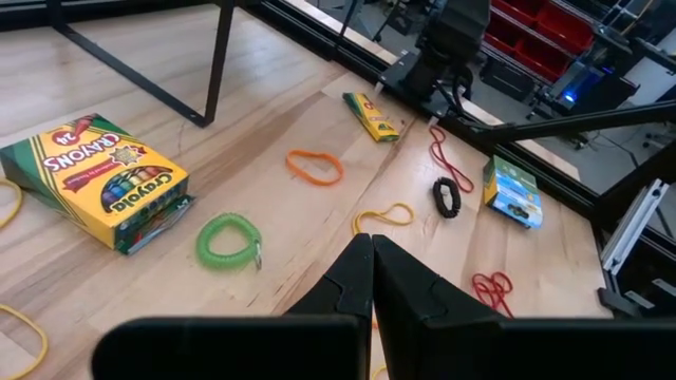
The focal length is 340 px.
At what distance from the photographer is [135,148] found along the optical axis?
271mm

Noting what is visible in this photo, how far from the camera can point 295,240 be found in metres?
0.304

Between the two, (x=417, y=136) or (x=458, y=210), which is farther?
(x=417, y=136)

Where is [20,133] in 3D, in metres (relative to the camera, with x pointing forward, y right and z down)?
(0.272, -0.258, -0.048)

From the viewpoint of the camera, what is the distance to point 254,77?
18.14 inches

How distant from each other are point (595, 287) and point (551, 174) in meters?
0.212

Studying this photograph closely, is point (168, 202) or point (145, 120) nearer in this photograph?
point (168, 202)

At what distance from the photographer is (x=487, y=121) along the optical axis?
2.148ft

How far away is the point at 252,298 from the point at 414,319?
0.216 metres

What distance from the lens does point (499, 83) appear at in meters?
3.521

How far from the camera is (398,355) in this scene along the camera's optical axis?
0.242 feet

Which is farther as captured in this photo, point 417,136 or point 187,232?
point 417,136

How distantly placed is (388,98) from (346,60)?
9.9 cm

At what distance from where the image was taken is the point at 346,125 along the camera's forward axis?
0.468 m

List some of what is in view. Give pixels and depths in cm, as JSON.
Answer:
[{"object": "yellow cardboard box", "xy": [98, 181], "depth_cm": 24.0}]

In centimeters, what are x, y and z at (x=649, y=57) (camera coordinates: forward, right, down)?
(290.3, 264.1, -116.3)

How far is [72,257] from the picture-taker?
0.225m

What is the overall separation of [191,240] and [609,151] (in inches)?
174.99
